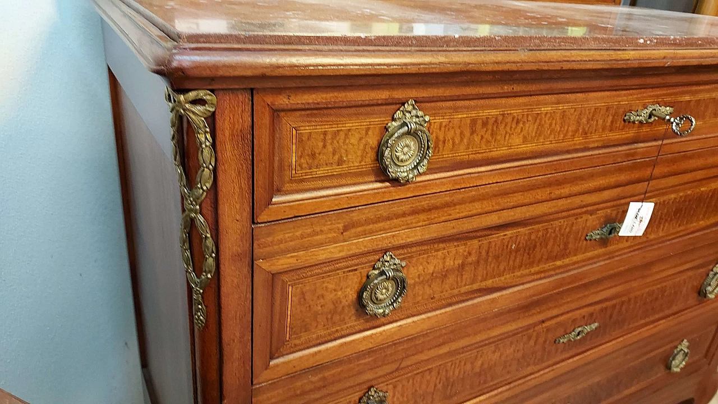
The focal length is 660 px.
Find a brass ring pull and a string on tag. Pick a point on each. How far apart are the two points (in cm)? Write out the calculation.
Brass ring pull: pixel (405, 145), depth: about 71.4 cm
String on tag: pixel (656, 163), depth: about 97.1 cm
Difference in the image plane: about 38.4 cm
Depth difference = 97.1 - 71.4 = 25.7 cm
Distance = sqrt(difference in the image plane^2 + depth difference^2) = sqrt(38.4^2 + 25.7^2) = 46.2 cm
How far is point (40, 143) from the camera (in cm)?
108.5
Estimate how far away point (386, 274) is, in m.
0.775
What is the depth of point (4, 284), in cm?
112.7
